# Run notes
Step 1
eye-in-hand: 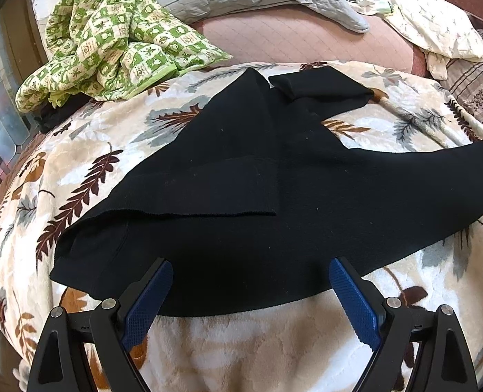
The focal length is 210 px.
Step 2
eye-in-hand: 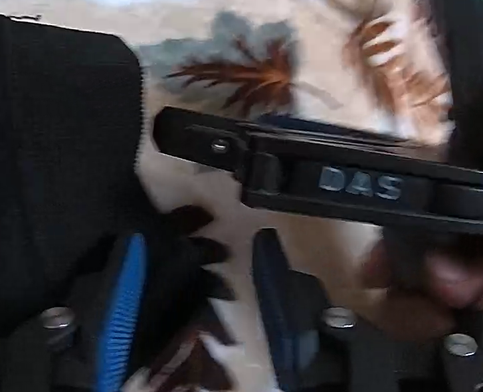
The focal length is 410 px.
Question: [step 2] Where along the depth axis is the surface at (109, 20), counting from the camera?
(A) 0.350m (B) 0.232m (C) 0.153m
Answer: (B) 0.232m

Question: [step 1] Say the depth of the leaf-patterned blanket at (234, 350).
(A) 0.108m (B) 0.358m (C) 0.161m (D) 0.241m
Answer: (A) 0.108m

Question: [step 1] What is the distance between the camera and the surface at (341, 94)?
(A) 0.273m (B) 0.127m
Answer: (A) 0.273m

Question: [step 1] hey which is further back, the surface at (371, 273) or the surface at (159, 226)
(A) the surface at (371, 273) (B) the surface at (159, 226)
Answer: (B) the surface at (159, 226)

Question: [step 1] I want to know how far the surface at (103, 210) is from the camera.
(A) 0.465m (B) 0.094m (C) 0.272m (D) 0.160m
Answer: (D) 0.160m

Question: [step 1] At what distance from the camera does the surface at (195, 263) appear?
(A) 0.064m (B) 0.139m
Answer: (B) 0.139m

